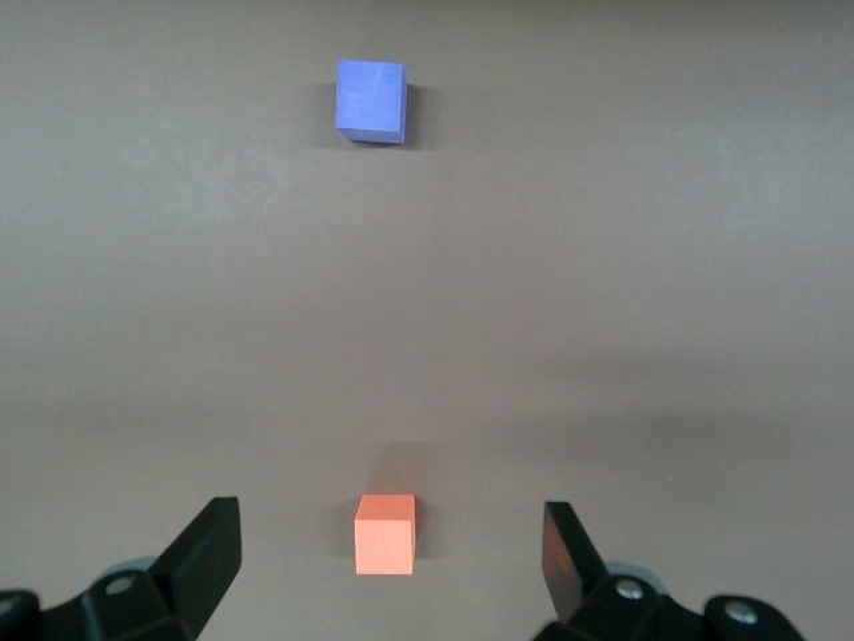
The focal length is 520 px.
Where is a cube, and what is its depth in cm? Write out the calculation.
Location: (383, 526)
Endpoints: (384, 494), (384, 573)
Apparent size = 573 - 494 = 79 px
Actual size ≈ 8.2 cm
Distance from the camera = focal length × actual size / apparent size = 520 × 8.2 / 79 = 54.0 cm
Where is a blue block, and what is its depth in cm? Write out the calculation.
Location: (371, 87)
Endpoints: (336, 100), (405, 103)
Apparent size = √((405 - 336)² + (103 - 100)²) = 69 px
Actual size ≈ 6.4 cm
Distance from the camera = focal length × actual size / apparent size = 520 × 6.4 / 69 = 48.2 cm
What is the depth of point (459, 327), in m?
0.56
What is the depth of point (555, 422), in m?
0.58
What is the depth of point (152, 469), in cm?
59.9
